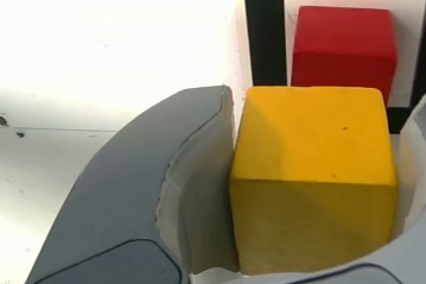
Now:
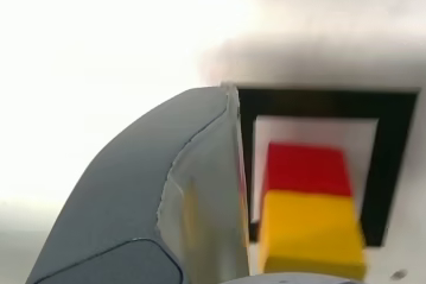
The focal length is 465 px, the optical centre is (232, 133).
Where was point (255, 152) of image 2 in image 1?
[286, 22]
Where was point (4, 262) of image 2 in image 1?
[42, 157]
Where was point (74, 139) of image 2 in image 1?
[89, 18]
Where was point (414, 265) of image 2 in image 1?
out of view
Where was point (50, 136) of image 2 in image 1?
[65, 16]
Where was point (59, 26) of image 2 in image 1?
out of view
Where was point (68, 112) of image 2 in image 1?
out of view
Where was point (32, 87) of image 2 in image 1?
out of view
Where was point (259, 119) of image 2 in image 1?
out of view
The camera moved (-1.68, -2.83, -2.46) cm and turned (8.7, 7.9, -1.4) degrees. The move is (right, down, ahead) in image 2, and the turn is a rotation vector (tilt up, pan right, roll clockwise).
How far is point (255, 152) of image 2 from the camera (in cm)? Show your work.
In image 1: (286, 22)
Lens distortion: small
Without the rotation = (286, 22) rotated by (-8.7, -7.9, 1.4) degrees = (223, 96)
Disparity in y = 96 - 152 = -56 px
Pixels from centre = 96 - 133 = -37 px
Depth = (focal length * move down - pixels from centre * move ahead) / disparity = (465 * (-2.83) - (-37) * (-2.46)) / (-56) = (-1315.95 - 91.02) / (-56) = -1406.97 / (-56) = 25.1 cm
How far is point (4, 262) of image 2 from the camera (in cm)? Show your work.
In image 1: (42, 157)
Lens distortion: small
Without the rotation = (42, 157) rotated by (-8.7, -7.9, 1.4) degrees = (-44, 227)
Disparity in x = -44 - 4 = -48 px
Pixels from centre = -44 - 232 = -276 px
Depth = (focal length * move right - pixels from centre * move ahead) / disparity = (465 * (-1.68) - (-276) * (-2.46)) / (-48) = (-781.2 - 678.96) / (-48) = -1460.16 / (-48) = 30.4 cm
